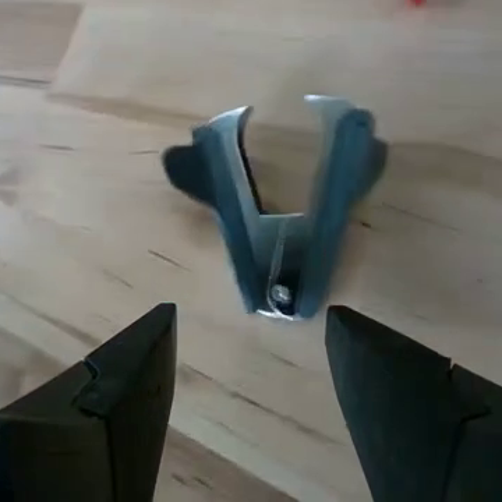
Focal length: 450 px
Vertically, in the gripper's view, how far is the metal staple remover at (283, 244) from the jaws' center line?
=> Just 0.7 inches up.
By how much should the gripper move forward to bring its tips level with the metal staple remover at (283, 244)?
=> Roughly 0.6 inches.
what's the side-to-side gap from the fingers to the metal staple remover at (283, 244)
=> I'd say 0.3 inches right.
